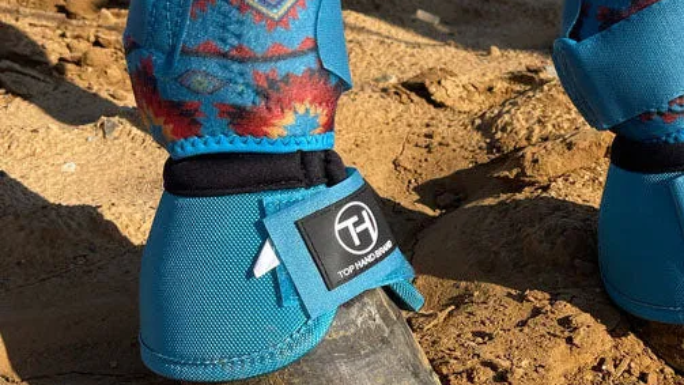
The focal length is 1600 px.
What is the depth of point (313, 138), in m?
0.879
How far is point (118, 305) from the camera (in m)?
1.026
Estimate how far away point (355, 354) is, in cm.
87.3
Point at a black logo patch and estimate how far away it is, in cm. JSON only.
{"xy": [347, 237], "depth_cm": 87.3}
